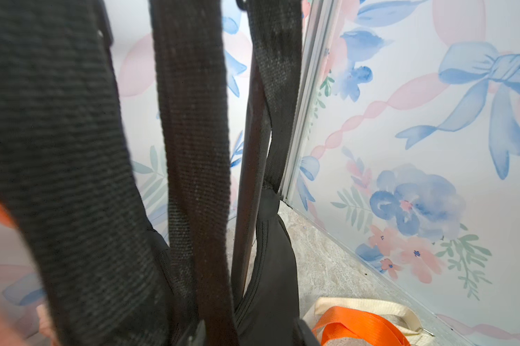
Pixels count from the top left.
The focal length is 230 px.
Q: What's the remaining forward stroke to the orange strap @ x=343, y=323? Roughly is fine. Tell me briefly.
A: Something like 17 cm.
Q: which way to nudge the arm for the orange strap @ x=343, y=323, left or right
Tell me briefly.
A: Right!
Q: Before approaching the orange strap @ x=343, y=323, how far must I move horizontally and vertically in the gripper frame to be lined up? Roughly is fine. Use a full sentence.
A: Move the gripper 14 cm to the right and 23 cm down.
